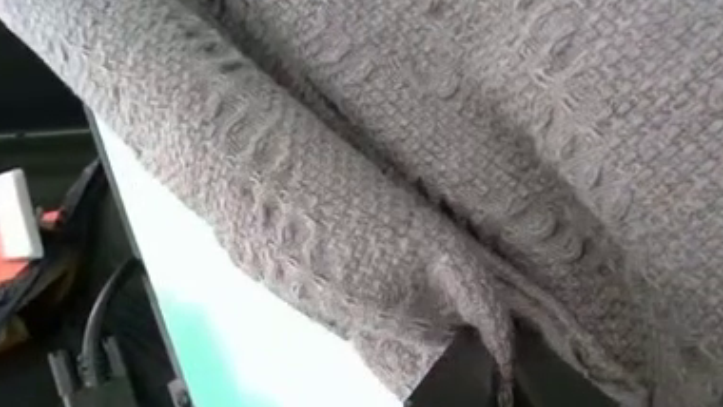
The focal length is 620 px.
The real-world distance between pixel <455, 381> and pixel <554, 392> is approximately 0.5 inches.
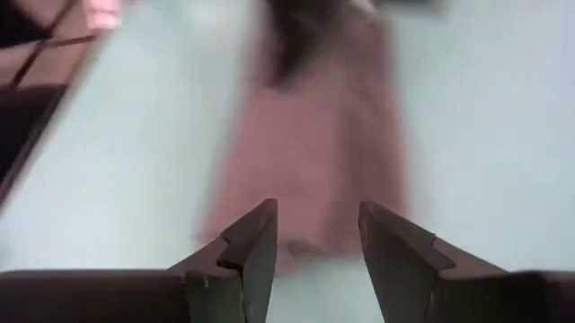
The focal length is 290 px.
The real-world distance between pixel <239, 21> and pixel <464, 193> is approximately 12.0 inches.
